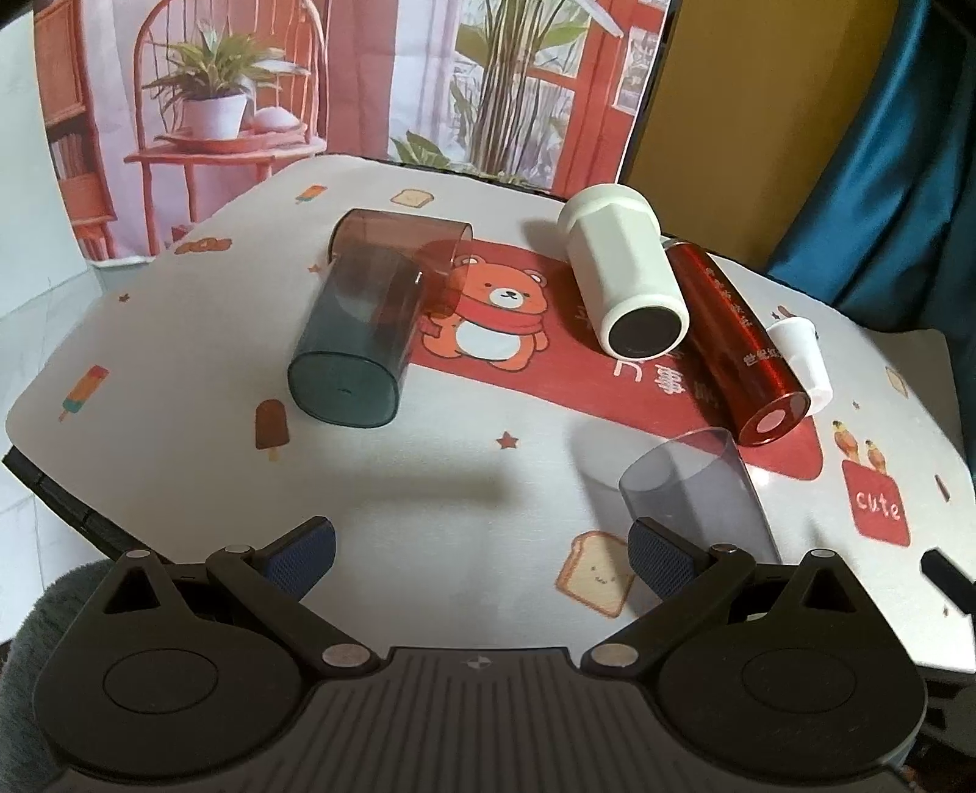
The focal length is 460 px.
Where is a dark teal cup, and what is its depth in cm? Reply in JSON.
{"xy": [357, 348], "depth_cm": 22.0}
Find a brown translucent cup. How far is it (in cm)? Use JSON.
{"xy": [402, 244], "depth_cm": 28.1}
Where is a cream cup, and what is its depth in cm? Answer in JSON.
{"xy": [628, 280], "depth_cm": 29.0}
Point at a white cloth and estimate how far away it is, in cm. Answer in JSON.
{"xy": [183, 341], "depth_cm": 28.0}
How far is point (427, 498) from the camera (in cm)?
23.8
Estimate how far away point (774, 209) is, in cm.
47.4
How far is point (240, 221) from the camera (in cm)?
39.6
